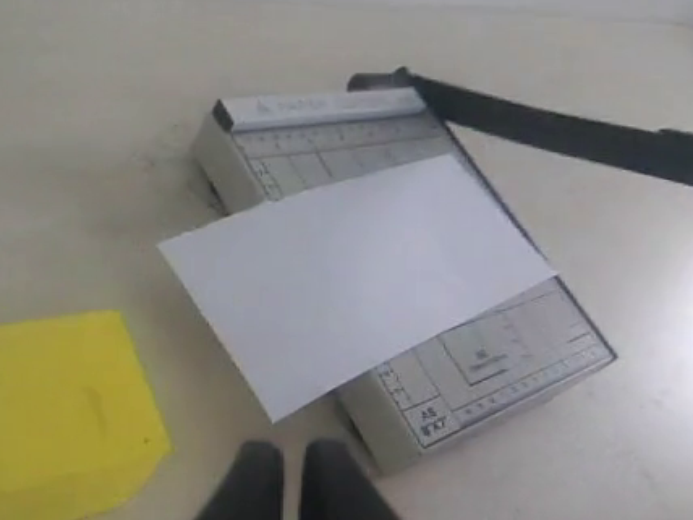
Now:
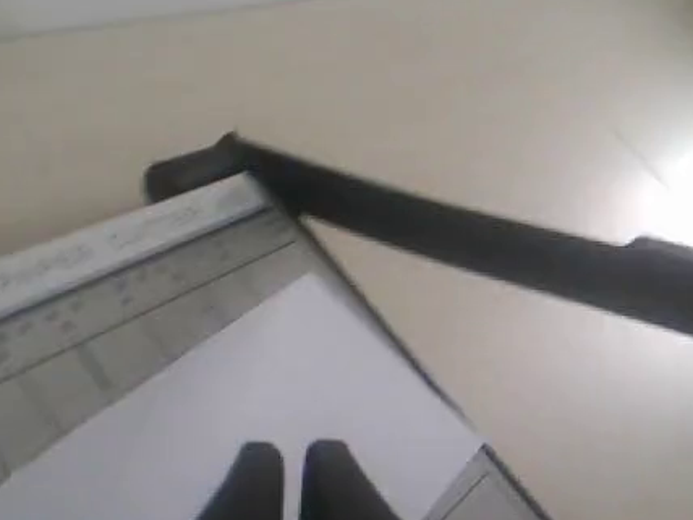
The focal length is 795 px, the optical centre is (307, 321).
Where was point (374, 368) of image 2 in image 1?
[485, 215]
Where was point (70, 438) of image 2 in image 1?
[310, 194]
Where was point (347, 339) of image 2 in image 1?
[469, 195]
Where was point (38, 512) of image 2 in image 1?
[293, 223]
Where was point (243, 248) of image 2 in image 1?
[411, 130]
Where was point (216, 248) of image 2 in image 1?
[395, 125]
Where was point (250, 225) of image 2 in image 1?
[414, 119]
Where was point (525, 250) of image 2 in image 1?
[596, 134]
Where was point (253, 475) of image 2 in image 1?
on the gripper
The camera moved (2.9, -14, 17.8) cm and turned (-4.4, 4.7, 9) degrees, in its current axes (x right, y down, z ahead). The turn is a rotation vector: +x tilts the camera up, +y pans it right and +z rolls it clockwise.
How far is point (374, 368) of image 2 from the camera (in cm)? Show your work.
Same point in image 1: (485, 215)
Lens distortion: small
Without the rotation = (485, 215) rotated by (4.4, -4.7, -9) degrees = (396, 133)
Parallax in y = 133 - 368 = -235 px
Pixels from centre = 133 - 321 = -188 px
Depth = (focal length × move down - pixels from centre × move ahead) / parallax = (795 × (-14) - (-188) × 17.8) / (-235) = (-11130 - (-3346.4)) / (-235) = -7783.6 / (-235) = 33.1 cm
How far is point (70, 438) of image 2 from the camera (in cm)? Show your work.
Same point in image 1: (310, 194)
Lens distortion: small
Without the rotation = (310, 194) rotated by (4.4, -4.7, -9) degrees = (219, 136)
Parallax in y = 136 - 438 = -302 px
Pixels from centre = 136 - 321 = -185 px
Depth = (focal length × move down - pixels from centre × move ahead) / parallax = (795 × (-14) - (-185) × 17.8) / (-302) = (-11130 - (-3293)) / (-302) = -7837 / (-302) = 26.0 cm
